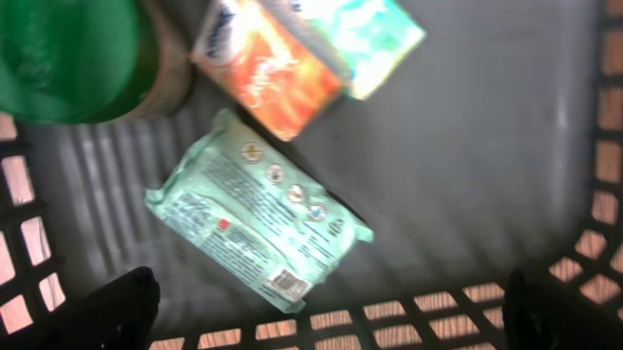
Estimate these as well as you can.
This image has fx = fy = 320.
Question: Which is closer to where the photo was taken from, the mint-green packet located at x=368, y=28 or the round green lid?
Answer: the round green lid

Question: Can you estimate how long the teal packet located at x=243, y=204 is? No need to be exact.
Answer: 0.12 m

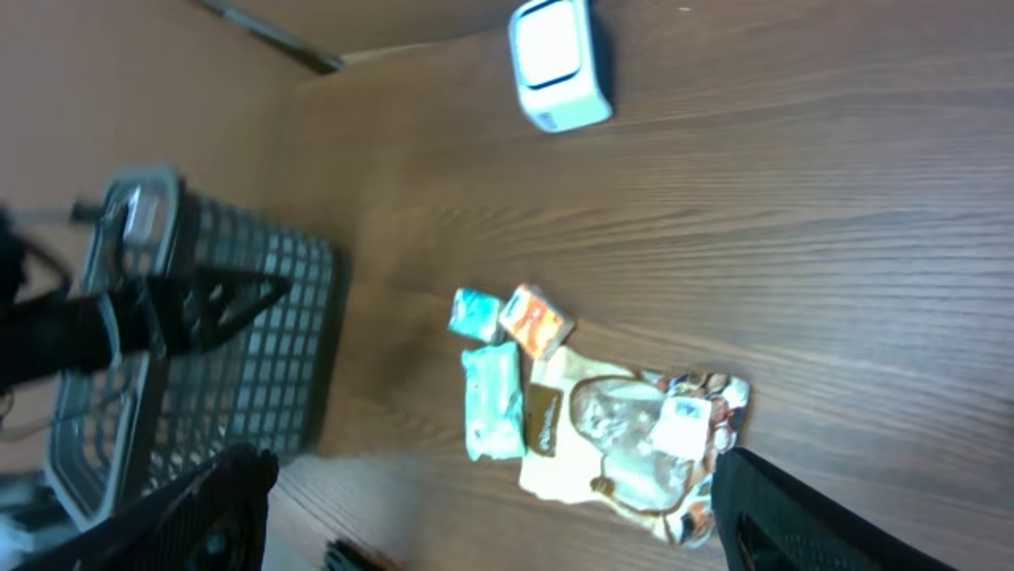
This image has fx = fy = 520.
Question: Which is closer to where the photo was taken from, the grey basket or the white barcode sticker?
Answer: the white barcode sticker

